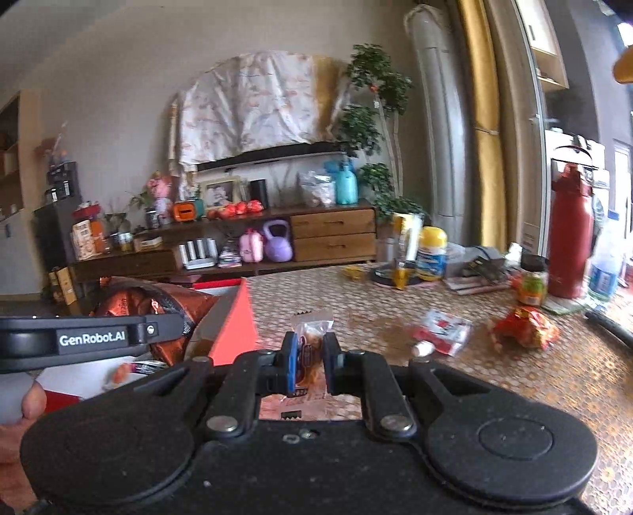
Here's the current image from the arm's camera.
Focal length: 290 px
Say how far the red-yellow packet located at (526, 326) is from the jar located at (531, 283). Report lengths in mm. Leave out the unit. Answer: 144
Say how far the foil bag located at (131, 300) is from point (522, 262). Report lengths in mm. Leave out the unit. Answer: 556
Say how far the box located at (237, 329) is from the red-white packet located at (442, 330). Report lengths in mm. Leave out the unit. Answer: 270
